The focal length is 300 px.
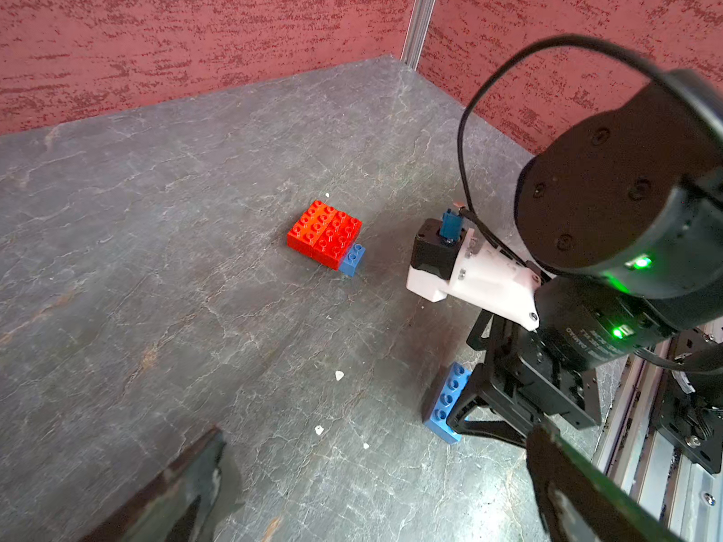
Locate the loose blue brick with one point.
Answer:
(447, 398)

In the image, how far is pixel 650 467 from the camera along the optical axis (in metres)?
0.305

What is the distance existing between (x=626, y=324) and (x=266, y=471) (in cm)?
26.6

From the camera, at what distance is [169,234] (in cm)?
35.3

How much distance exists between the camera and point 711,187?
0.088 metres

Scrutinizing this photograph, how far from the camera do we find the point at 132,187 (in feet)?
1.244

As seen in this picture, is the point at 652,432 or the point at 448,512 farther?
the point at 652,432

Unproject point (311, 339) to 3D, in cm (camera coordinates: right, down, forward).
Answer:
(-5.0, 6.6, 31.6)

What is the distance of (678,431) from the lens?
0.322 meters

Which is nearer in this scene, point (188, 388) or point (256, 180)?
point (188, 388)

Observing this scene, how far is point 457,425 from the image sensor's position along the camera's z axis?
0.238m

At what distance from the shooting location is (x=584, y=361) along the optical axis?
0.586 feet

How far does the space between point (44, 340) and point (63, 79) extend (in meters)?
0.325

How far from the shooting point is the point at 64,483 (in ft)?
0.742

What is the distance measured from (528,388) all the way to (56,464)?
1.081 feet

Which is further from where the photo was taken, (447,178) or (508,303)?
(447,178)

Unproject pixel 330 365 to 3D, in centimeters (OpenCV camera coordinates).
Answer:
(-2.9, 8.7, 30.5)

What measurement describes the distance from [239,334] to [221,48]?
43.9 centimetres
